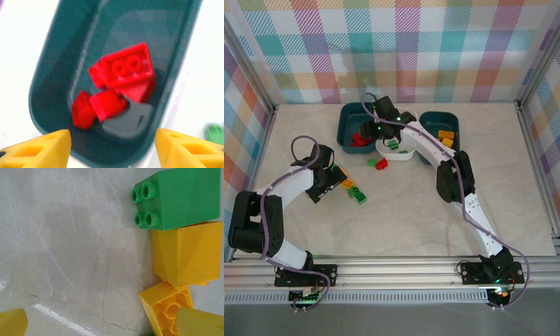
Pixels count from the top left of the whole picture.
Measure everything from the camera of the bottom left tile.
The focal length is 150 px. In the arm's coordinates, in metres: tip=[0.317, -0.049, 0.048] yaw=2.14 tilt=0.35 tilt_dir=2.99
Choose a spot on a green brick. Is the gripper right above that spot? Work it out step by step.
Green brick: at (180, 197)
Spot straight below the gripper: (92, 295)
Offset right in the picture ≈ 0.045 m
Offset up in the picture ≈ 0.069 m
Picture right, in the arm's axes = (cos(yaw), sin(yaw)) = (cos(2.14), sin(2.14)) = (-0.539, 0.842)
Picture up, in the arm's axes = (-sin(yaw), cos(yaw)) = (-0.842, -0.539)
Move = offset right × picture right + offset up × picture up = 0.045 × (-0.539, 0.842) + 0.069 × (-0.842, -0.539) = (-0.082, 0.001) m
New position = tip + move = (0.317, -0.049) + (-0.082, 0.001) = (0.235, -0.048) m
Length of the move = √((-0.082)² + 0.001²) = 0.082 m
Lined up (within 0.02 m)? 0.082 ≥ 0.02, so no
